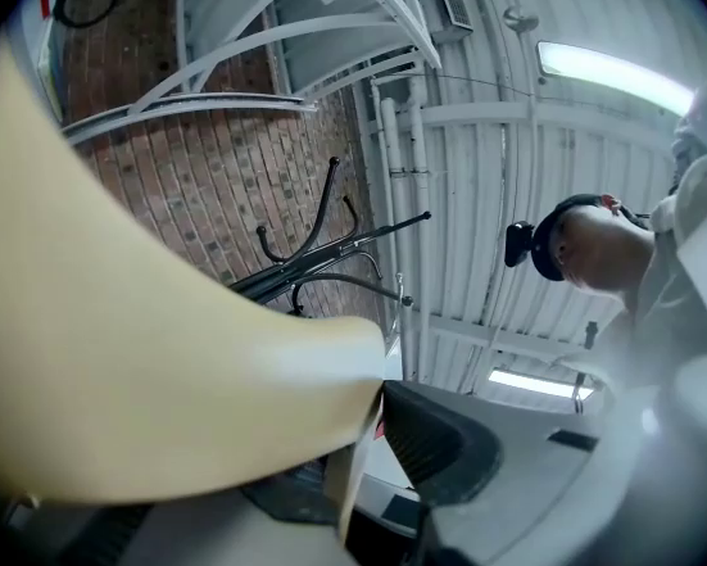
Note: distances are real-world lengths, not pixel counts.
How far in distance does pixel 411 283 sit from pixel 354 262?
0.572 meters

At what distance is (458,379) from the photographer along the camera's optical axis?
2.465 meters

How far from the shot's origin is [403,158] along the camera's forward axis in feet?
4.432

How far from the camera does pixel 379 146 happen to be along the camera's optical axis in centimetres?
141.1

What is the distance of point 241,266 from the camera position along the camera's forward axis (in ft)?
2.438

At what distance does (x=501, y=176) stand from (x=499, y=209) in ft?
0.859

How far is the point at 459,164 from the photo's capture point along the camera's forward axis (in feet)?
4.151

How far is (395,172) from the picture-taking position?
120.1 centimetres

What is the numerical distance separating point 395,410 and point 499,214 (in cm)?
176.8

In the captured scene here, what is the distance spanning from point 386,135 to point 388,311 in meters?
1.621

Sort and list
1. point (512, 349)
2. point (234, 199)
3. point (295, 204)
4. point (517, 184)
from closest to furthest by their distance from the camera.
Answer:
1. point (234, 199)
2. point (295, 204)
3. point (517, 184)
4. point (512, 349)

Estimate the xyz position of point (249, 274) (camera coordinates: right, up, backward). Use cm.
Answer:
(-44.5, 3.9, -77.6)

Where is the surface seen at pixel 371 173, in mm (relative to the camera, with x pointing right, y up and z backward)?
(136, 853, -1393)

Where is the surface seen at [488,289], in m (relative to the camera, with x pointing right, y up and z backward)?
(1.300, -0.060, -1.642)

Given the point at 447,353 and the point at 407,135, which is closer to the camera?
the point at 407,135

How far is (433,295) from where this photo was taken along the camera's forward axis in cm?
203.3

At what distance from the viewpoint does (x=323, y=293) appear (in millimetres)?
1187

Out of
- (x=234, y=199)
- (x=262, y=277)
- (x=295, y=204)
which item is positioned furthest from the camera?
(x=295, y=204)

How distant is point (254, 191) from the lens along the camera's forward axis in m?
0.729

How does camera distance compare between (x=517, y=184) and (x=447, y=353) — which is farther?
(x=447, y=353)

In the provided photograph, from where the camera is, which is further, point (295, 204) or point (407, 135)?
point (407, 135)

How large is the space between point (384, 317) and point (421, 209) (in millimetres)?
1195

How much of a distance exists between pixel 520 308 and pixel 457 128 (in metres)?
1.682
